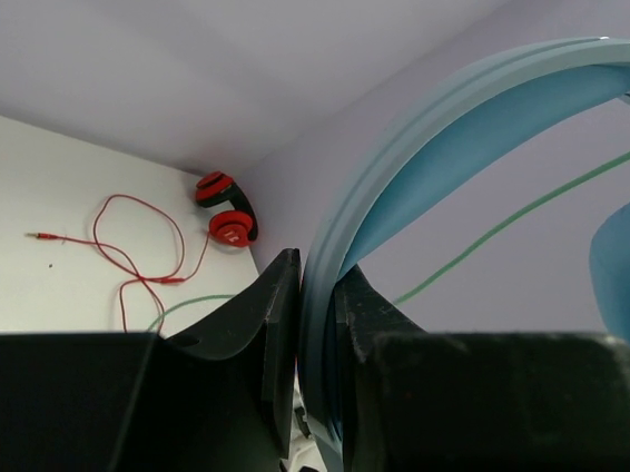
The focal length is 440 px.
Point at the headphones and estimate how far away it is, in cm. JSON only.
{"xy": [233, 227], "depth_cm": 85.9}
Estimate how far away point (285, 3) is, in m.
0.634
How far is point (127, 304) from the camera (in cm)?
62.0
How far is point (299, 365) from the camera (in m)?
0.114
